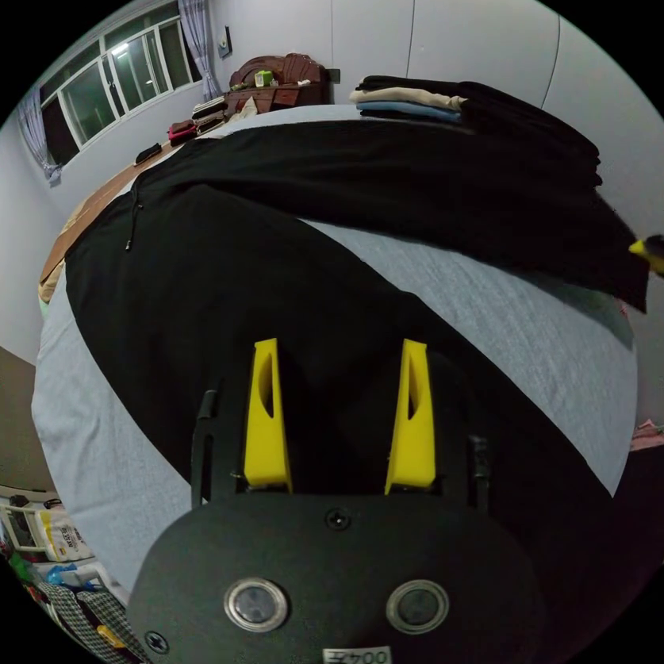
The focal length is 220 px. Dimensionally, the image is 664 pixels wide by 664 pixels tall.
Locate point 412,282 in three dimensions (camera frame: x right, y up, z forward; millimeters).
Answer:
(80, 51, 211)

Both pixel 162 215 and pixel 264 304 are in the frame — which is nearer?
pixel 264 304

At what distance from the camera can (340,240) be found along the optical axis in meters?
0.239

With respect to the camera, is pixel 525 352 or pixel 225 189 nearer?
pixel 525 352

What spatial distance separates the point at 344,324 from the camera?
0.583 ft

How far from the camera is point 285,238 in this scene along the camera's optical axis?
8.96 inches

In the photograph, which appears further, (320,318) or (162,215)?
(162,215)

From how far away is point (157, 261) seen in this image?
0.753 feet

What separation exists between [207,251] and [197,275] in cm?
3.5

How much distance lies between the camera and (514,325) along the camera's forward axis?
0.187m

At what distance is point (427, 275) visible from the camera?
0.216 metres

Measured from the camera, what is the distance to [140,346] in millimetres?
179

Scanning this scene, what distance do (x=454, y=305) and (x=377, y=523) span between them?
0.205 meters

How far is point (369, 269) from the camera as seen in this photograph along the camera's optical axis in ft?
0.681

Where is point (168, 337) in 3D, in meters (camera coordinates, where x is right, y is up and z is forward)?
(-0.158, -0.003, 0.183)

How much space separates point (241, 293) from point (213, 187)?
23.9cm

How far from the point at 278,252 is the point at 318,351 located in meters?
0.118

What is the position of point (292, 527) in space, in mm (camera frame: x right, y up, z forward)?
(-10, -48, 42)

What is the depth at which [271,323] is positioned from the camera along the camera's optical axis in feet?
0.594

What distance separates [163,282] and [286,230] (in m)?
0.155

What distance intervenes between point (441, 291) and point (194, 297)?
9.78 inches
